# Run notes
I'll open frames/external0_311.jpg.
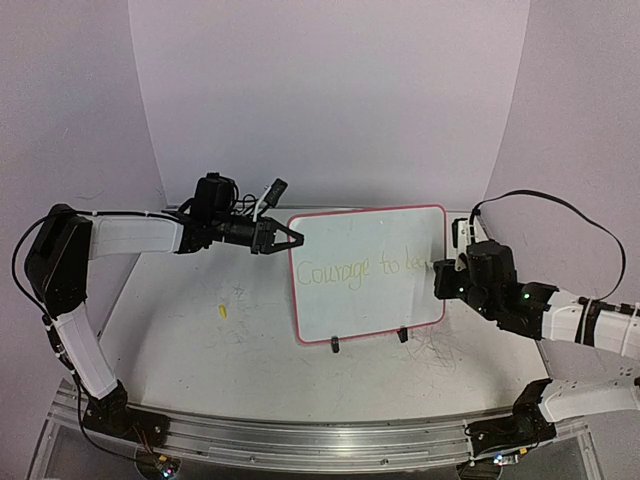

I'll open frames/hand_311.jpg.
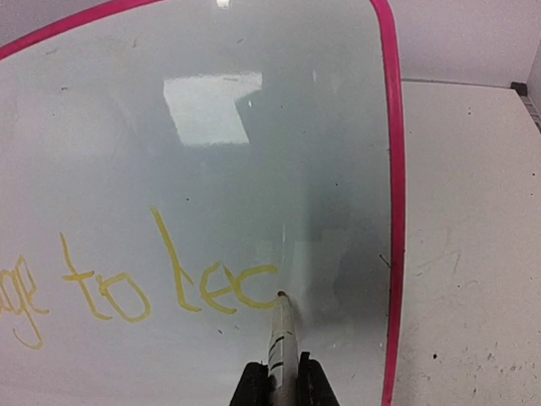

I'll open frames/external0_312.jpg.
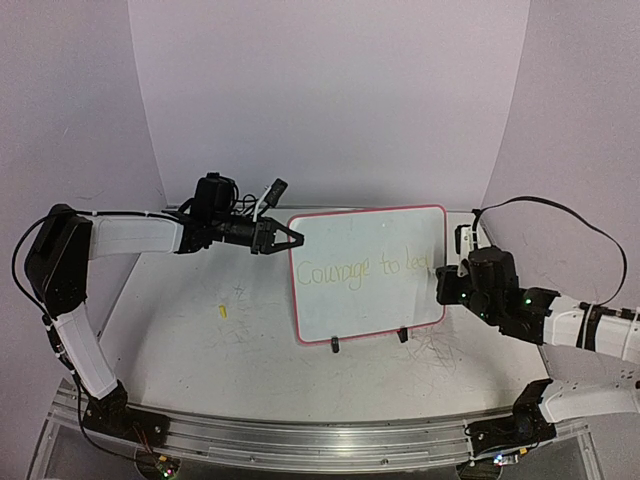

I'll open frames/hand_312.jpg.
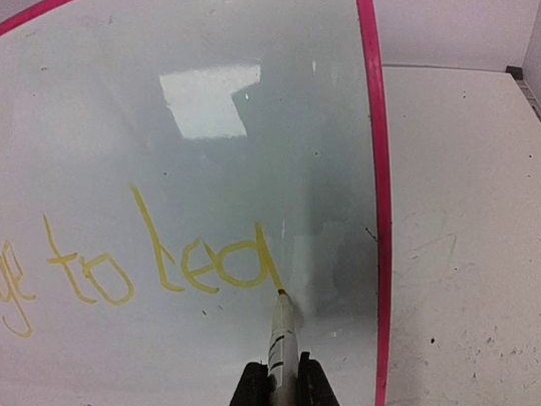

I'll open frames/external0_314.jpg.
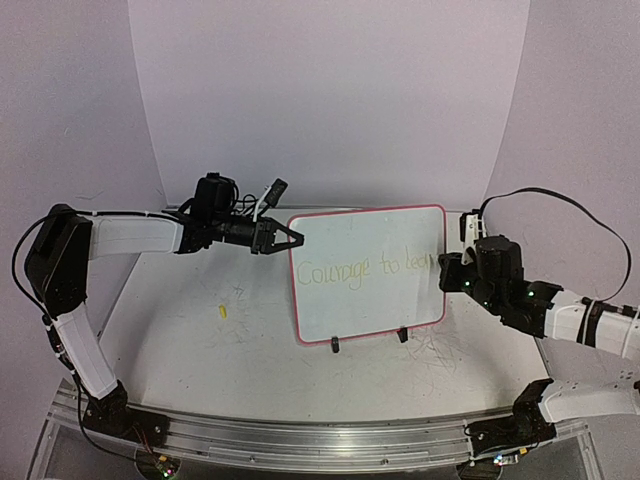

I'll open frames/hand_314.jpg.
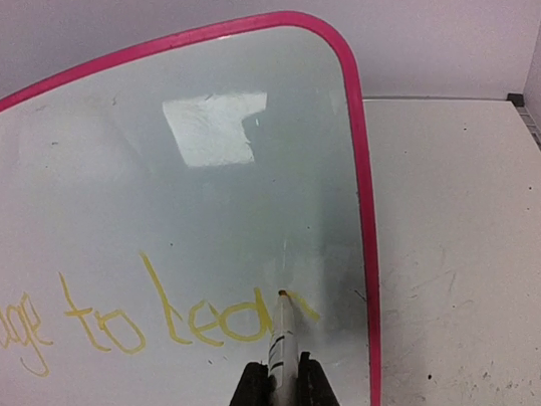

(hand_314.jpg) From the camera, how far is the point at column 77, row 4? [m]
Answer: 0.475 metres
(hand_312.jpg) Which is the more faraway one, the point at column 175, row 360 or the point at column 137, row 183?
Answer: the point at column 175, row 360
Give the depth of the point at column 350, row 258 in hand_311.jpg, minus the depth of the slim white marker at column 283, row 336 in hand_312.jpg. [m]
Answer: 0.034 metres
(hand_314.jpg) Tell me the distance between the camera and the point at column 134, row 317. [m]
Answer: 0.160 metres
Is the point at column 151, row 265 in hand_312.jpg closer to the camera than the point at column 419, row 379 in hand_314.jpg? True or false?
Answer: true
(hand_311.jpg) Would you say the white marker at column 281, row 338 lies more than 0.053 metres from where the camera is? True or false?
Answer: true
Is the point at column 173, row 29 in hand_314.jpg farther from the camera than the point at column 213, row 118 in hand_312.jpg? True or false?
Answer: true
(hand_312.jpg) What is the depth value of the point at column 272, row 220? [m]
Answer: 0.138 metres
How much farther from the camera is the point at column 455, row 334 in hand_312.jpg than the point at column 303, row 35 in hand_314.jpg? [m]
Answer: 0.124 metres
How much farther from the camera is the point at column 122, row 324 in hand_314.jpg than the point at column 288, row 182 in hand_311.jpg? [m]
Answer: 0.030 metres
